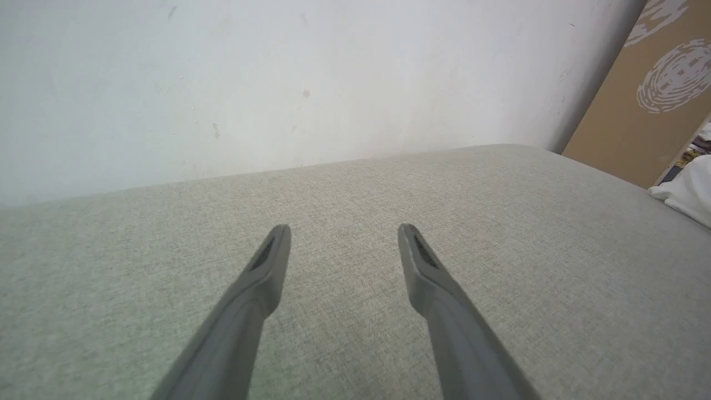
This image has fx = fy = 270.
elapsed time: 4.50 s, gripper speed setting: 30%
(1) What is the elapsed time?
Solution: 4.50 s
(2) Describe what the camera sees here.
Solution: Two dark gripper fingers reach over a mostly empty, grey-beige surface with a fabric-like texture. A pale wall with a few small marks stands behind it. At the right edge there is a brown cardboard-like panel with a pale printed pattern, and some white material below it.
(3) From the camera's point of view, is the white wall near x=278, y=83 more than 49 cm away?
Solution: no
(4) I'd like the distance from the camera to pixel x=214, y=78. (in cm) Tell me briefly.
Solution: Somewhere near 34.7 cm.
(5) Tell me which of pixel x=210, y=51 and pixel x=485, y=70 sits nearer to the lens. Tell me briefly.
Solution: Pixel x=210, y=51, by the look of it.
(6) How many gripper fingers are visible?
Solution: Two
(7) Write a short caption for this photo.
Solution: An open gripper hovers over a bare, textured surface beside a pale wall.
